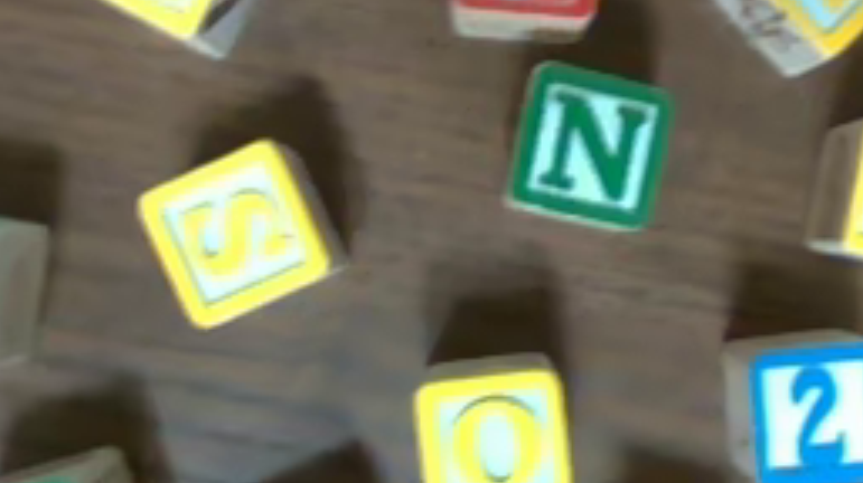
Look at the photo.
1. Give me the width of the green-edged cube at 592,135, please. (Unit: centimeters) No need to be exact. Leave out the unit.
3
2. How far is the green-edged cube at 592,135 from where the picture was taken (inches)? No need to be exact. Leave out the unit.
9
